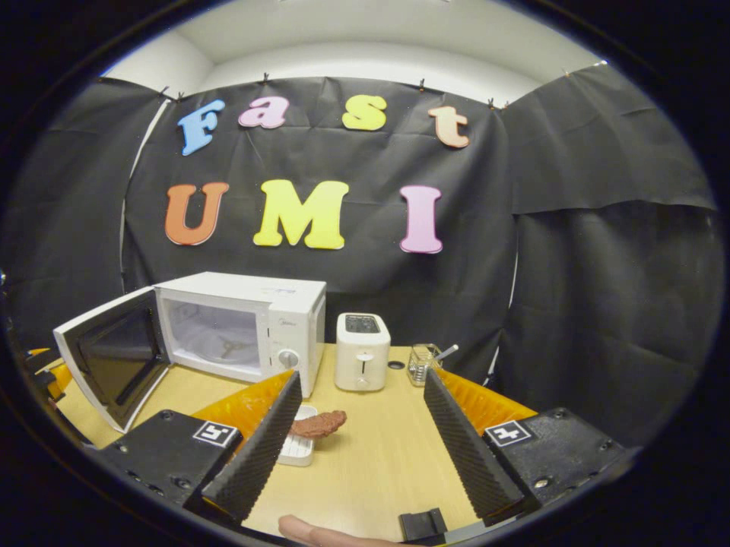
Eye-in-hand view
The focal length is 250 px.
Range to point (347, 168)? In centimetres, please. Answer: I'd say 90.6cm.
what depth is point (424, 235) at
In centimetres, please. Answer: Somewhere near 91.8cm.
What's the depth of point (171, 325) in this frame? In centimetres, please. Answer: Roughly 47.1cm.
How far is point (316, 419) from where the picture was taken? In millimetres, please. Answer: About 316mm from the camera.
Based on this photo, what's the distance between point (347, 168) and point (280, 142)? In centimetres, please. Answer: Best guess: 33.3cm.
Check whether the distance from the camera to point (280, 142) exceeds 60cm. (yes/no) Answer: yes
